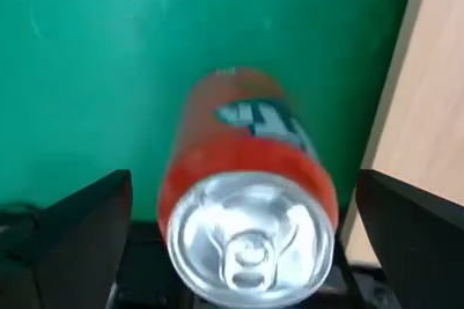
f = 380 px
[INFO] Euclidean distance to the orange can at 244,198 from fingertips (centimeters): 2
